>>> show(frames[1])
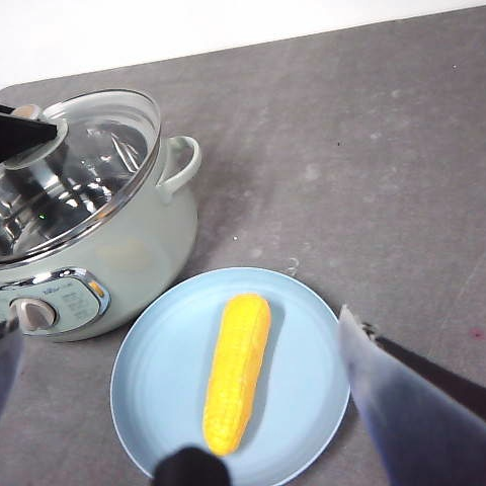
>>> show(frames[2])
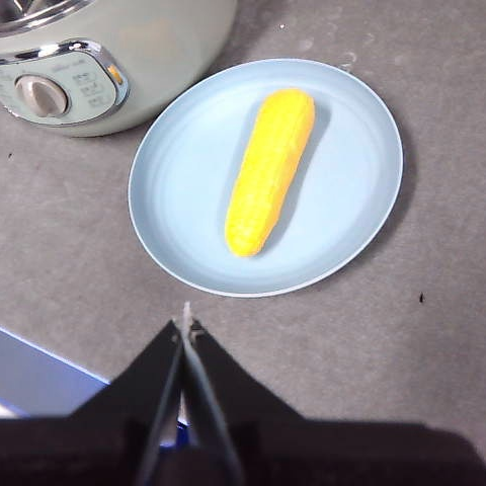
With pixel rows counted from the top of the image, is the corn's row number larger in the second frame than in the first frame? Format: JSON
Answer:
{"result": "no"}
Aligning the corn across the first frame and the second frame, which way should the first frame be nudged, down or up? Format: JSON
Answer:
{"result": "up"}
